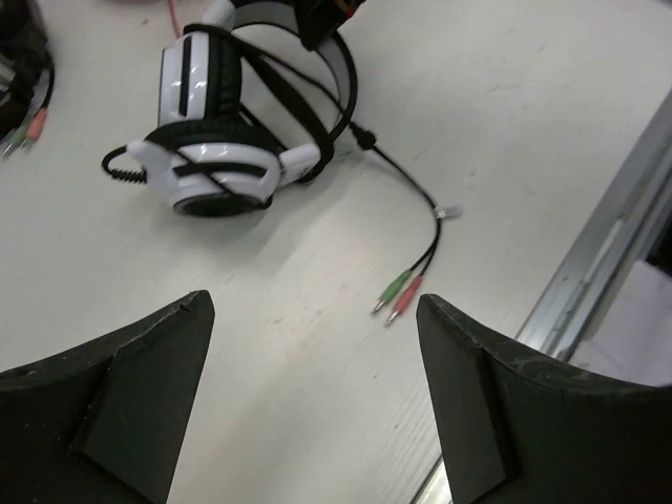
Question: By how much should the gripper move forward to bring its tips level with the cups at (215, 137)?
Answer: To be level with the cups at (215, 137), the gripper must still advance 0.158 meters.

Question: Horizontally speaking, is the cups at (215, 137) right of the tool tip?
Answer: no

